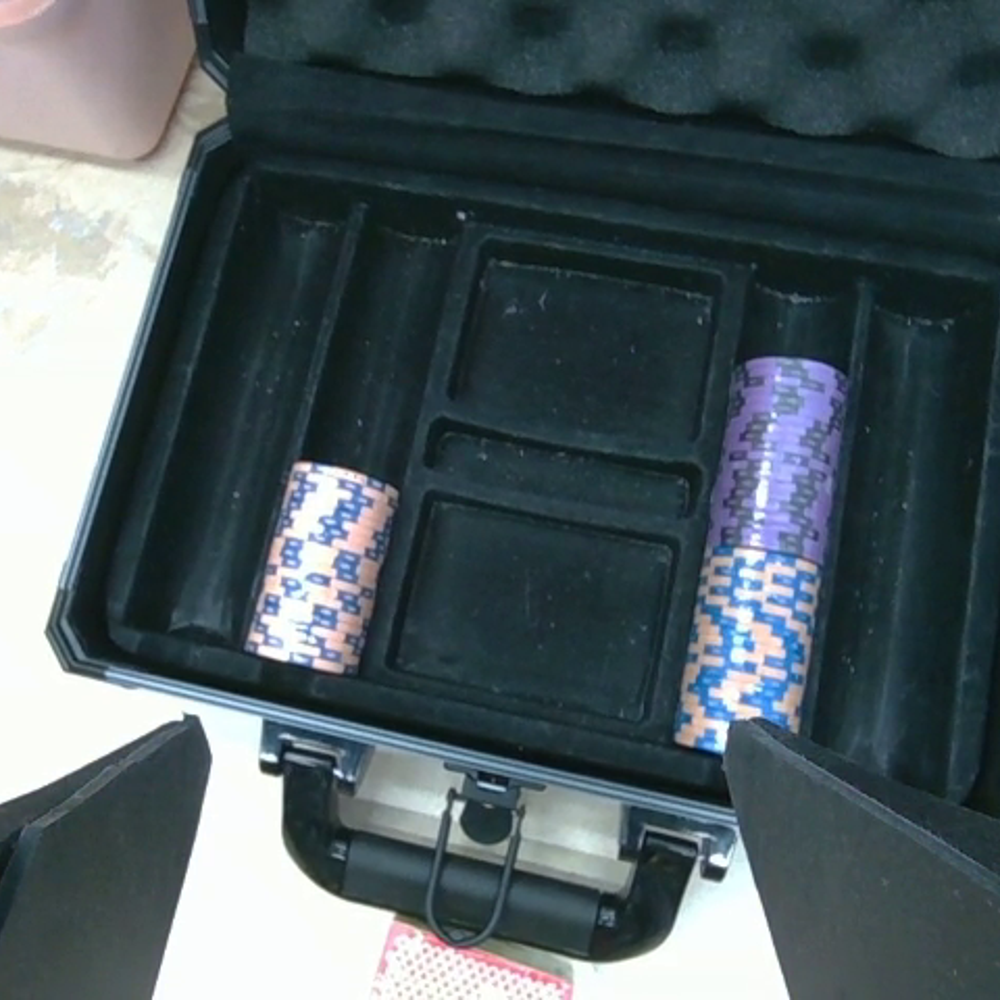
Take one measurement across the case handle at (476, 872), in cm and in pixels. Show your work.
Real size ≈ 13.5 cm
Edges: (284, 831), (675, 916)
Apparent size = √((675 - 284)² + (916 - 831)²) = 400 px
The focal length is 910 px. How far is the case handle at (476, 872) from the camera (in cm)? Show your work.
Distance from the camera = focal length · real size / apparent size = 910 · 13.5 / 400 = 30.7 cm
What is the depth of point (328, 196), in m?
0.35
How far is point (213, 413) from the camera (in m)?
0.35
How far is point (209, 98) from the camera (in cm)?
40.0
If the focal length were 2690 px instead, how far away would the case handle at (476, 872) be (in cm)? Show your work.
Distance from the camera = focal length · real size / apparent size = 2690 · 13.5 / 400 = 90.8 cm
